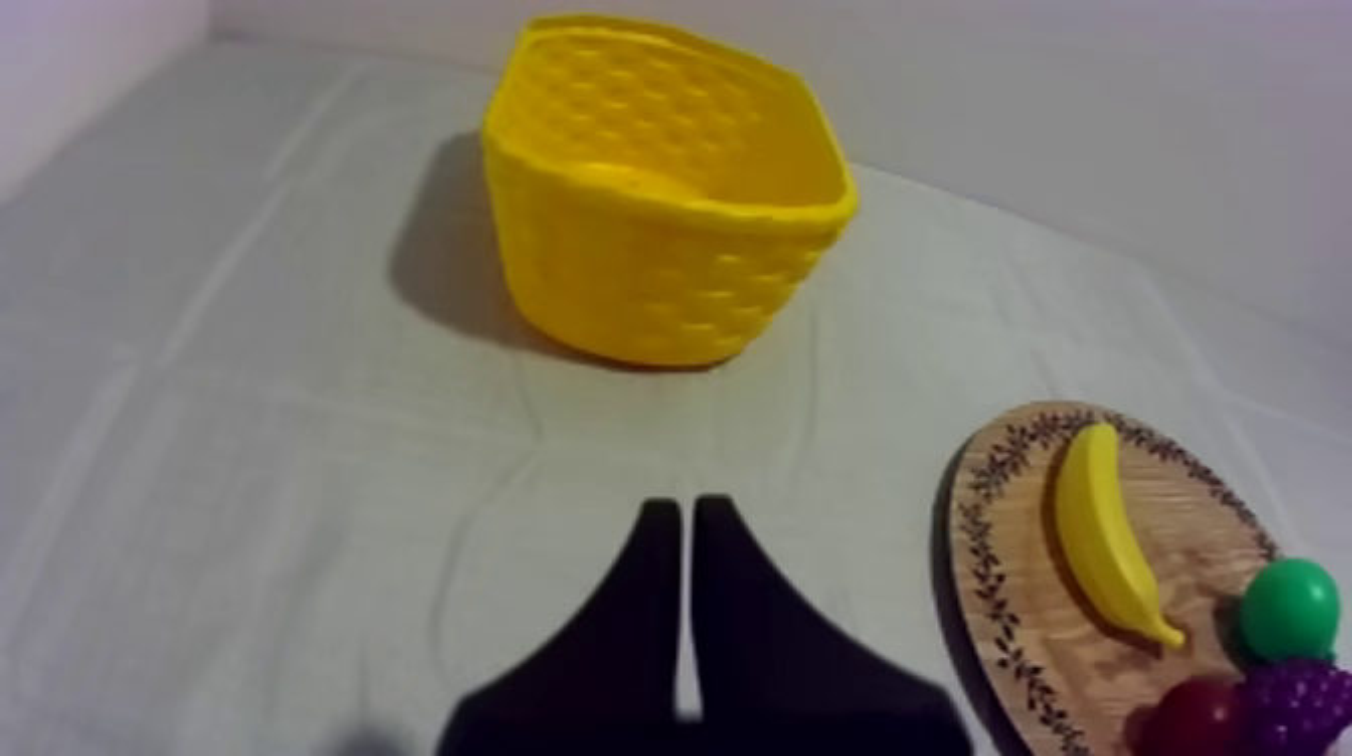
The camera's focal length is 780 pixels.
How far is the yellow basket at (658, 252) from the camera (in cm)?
38.3
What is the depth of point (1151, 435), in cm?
49.5
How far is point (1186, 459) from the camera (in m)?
0.49
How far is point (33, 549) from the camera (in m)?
0.25
